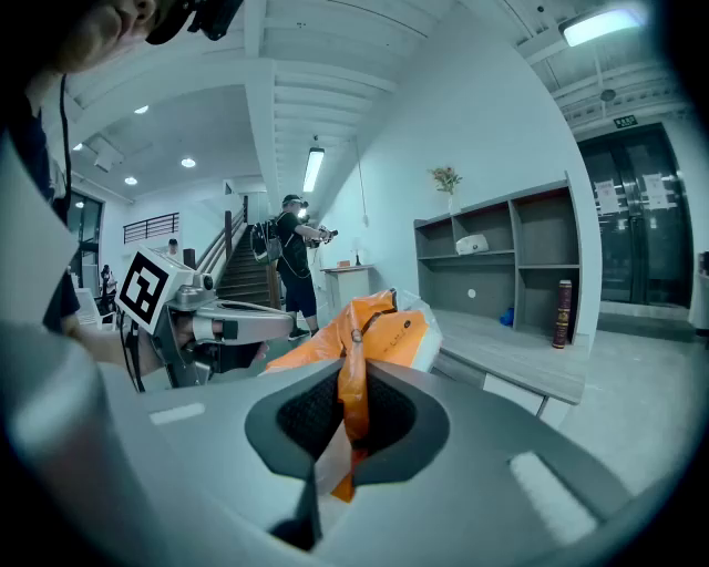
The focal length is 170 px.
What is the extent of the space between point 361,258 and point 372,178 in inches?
38.14

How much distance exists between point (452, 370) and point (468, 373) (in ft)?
0.22

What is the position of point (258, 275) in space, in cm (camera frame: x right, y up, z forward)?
(-215.2, 12.5, 344.9)

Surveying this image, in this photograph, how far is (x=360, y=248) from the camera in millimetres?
2132

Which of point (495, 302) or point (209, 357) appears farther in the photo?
point (495, 302)

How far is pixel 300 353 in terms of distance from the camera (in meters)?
0.12

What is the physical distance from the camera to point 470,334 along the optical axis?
61.9cm

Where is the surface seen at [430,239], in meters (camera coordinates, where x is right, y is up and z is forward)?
(0.528, 0.288, 1.099)

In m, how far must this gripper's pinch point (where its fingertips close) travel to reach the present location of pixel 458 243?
0.87

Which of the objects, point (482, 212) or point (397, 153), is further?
point (397, 153)

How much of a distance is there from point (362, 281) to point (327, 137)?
2.10m

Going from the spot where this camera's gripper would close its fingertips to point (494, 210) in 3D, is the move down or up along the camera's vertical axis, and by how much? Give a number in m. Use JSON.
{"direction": "up", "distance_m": 0.397}

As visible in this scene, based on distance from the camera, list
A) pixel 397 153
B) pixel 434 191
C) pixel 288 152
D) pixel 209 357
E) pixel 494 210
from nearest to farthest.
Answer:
pixel 209 357, pixel 494 210, pixel 434 191, pixel 397 153, pixel 288 152

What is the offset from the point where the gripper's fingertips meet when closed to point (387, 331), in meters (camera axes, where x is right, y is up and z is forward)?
(0.030, 0.017, 0.007)

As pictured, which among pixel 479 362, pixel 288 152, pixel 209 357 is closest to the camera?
pixel 209 357

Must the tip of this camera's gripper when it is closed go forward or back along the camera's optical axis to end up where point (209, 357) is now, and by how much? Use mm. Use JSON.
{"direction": "forward", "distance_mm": 58}

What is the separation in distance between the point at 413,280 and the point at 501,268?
0.71m

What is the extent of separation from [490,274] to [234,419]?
1.02m

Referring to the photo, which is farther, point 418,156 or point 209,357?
point 418,156

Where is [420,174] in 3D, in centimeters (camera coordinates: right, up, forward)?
(48.8, 79.5, 108.4)

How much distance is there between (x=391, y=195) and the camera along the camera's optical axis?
4.763ft

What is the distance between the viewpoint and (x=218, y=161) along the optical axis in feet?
7.61

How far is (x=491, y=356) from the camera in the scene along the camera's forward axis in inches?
17.42

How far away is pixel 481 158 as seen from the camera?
0.65 meters

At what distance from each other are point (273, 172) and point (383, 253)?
2.23m

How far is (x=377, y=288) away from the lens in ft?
6.32

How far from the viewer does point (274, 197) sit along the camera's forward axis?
10.067 ft
